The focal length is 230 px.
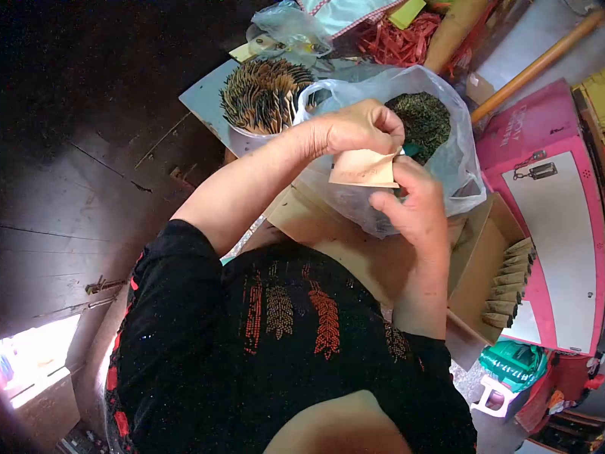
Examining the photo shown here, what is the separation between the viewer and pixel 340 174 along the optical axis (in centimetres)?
30.9

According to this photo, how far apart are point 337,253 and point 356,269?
4.9 cm

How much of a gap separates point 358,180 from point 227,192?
157mm

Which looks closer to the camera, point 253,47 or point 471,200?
point 471,200

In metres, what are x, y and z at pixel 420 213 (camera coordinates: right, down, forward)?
(0.124, -0.015, 0.222)

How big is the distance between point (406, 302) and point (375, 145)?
22.0 centimetres

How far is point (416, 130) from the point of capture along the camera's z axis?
0.404 m

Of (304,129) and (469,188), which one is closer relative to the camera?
(304,129)

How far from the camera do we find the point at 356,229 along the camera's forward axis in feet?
1.448

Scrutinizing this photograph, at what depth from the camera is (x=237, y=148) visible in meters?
0.429

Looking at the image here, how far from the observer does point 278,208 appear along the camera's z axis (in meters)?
0.425

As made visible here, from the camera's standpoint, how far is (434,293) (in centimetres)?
26.3

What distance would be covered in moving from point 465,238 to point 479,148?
423 mm

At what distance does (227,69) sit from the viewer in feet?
1.386

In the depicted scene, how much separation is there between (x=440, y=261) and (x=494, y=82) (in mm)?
1042

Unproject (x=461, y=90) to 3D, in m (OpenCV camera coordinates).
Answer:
(0.639, -0.563, 0.657)

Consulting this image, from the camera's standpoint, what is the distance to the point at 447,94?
12.89 inches

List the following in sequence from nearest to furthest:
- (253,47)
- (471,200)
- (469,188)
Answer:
(471,200) < (469,188) < (253,47)

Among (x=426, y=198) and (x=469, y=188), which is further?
(x=469, y=188)

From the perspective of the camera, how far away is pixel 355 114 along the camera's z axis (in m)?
0.223

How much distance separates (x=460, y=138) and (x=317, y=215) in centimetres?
31.2

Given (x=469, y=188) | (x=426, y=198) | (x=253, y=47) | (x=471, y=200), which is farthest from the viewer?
(x=253, y=47)

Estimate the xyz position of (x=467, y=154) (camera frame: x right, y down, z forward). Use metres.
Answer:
(0.300, -0.134, 0.332)
